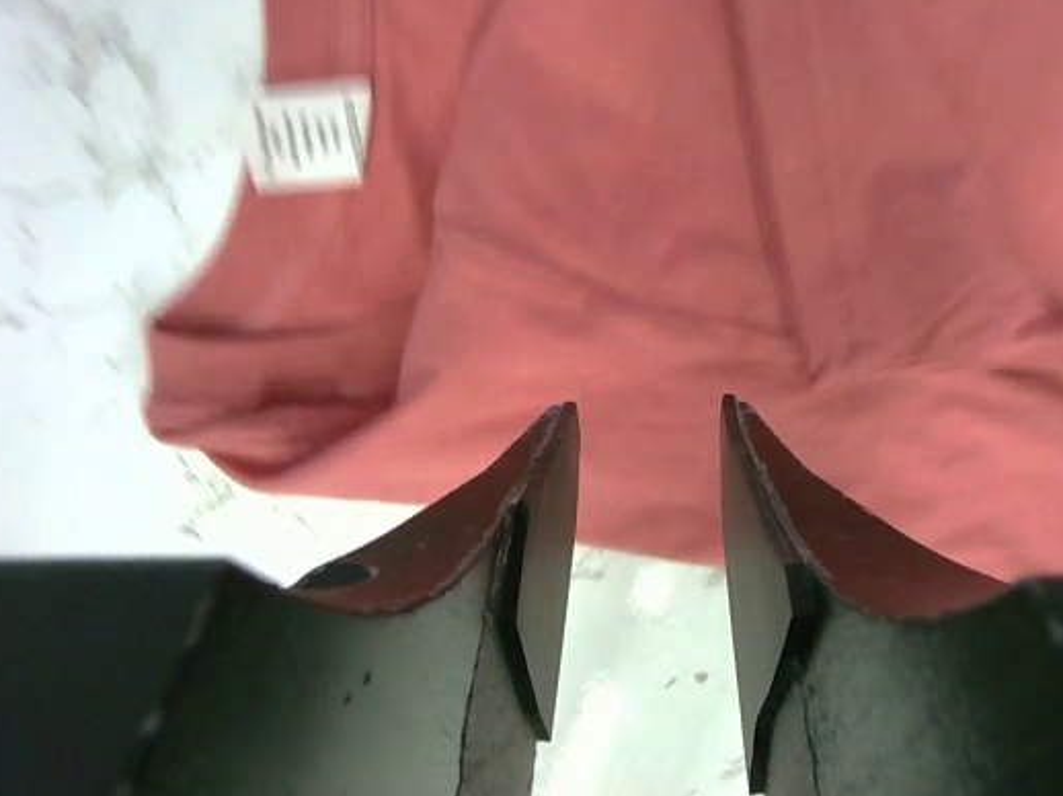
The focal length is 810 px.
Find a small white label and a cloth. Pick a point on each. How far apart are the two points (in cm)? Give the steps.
Small white label: at (310, 126), depth ≈ 22.6 cm
Cloth: at (891, 136), depth ≈ 24.6 cm
Offset in the image plane ≈ 17.0 cm
Depth offset = 24.6 − 22.6 = 2.0 cm
Total distance = √(offset in the image plane² + depth offset²) = √(17.0² + 2.0²) = 17.1 cm
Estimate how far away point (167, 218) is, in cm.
22.9
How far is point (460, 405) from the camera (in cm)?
25.6
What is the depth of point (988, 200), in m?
0.26
